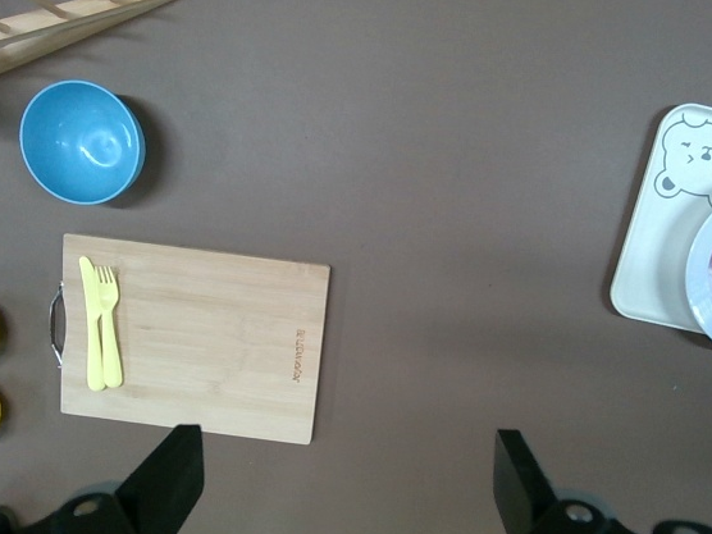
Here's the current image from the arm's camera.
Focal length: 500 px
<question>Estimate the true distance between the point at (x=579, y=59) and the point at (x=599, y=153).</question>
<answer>11.3 centimetres</answer>
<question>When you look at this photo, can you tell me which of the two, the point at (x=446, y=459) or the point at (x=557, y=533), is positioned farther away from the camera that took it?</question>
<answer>The point at (x=446, y=459)</answer>
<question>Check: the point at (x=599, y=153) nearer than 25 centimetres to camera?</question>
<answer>No</answer>
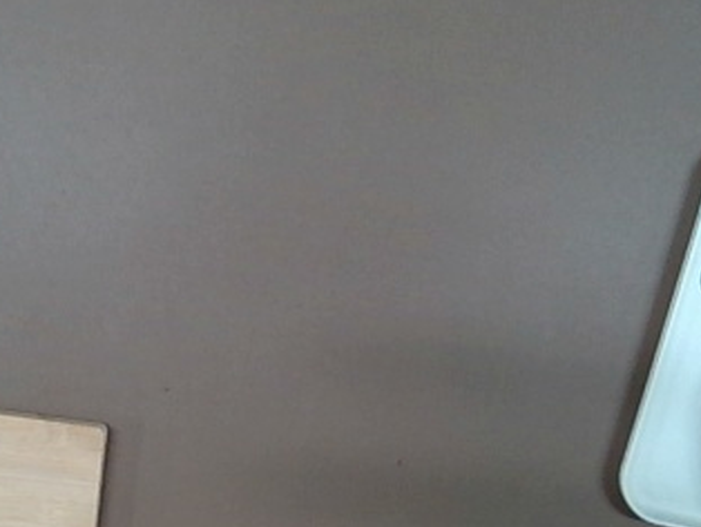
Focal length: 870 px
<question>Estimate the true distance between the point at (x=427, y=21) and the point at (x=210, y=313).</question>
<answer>23.4 centimetres</answer>
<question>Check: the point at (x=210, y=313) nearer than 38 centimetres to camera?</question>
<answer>No</answer>
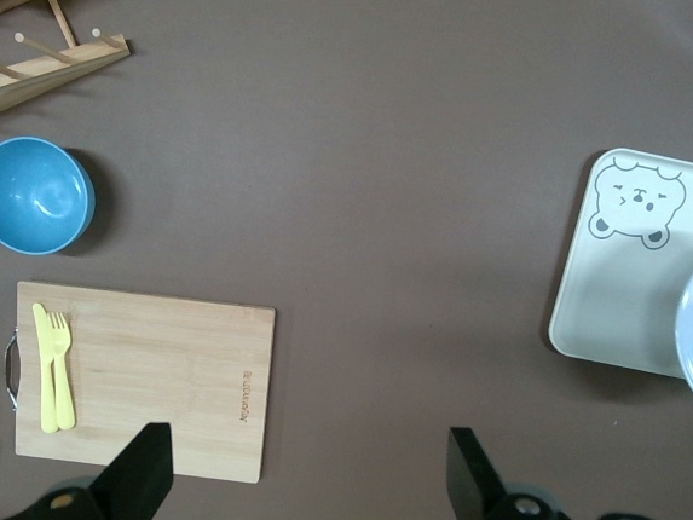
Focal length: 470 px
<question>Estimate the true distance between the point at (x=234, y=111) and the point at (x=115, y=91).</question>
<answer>14.8 centimetres</answer>
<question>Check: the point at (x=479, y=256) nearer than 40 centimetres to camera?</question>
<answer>No</answer>
